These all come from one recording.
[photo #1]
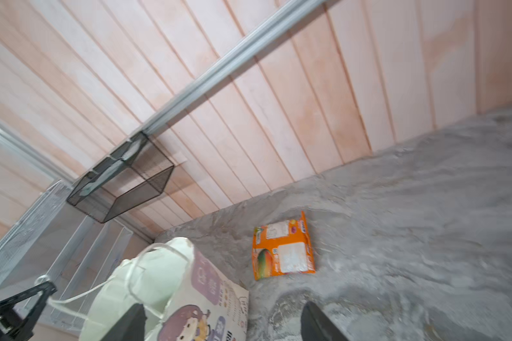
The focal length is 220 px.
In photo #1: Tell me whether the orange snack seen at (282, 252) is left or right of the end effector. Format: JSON {"answer": "right"}
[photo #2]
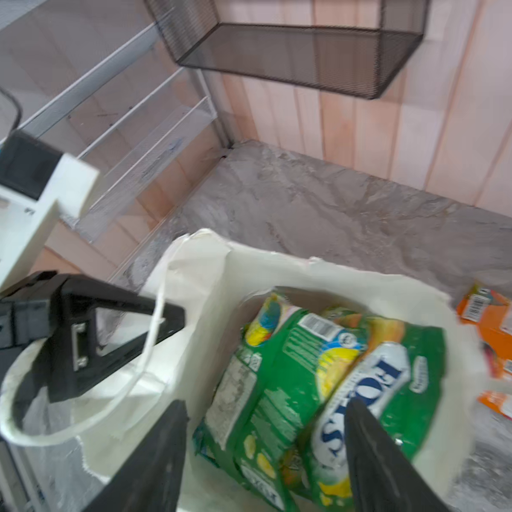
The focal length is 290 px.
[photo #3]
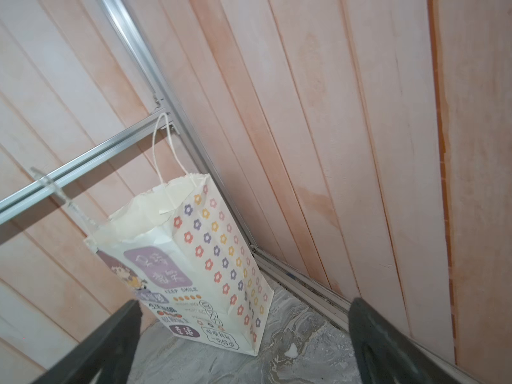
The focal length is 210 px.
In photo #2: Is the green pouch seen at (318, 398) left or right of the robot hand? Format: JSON {"answer": "right"}
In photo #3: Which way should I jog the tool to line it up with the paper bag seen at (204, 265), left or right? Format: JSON {"answer": "left"}
